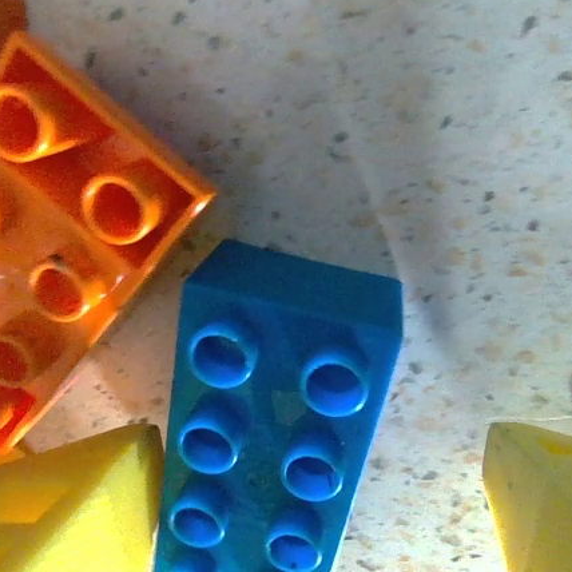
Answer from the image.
To crop the orange lego seen at <56, 205> out of the photo while keeping the blue brick seen at <289, 341>, which edge should you trim from: top or bottom?
Top.

Working left-to-right across the frame, which of the orange lego seen at <56, 205> and the blue brick seen at <289, 341> gets handled last, the orange lego seen at <56, 205> or the blue brick seen at <289, 341>?
The blue brick.

Would a robot that believes the orange lego seen at <56, 205> is further right than the blue brick seen at <289, 341> in this view be mistaken?
Yes.

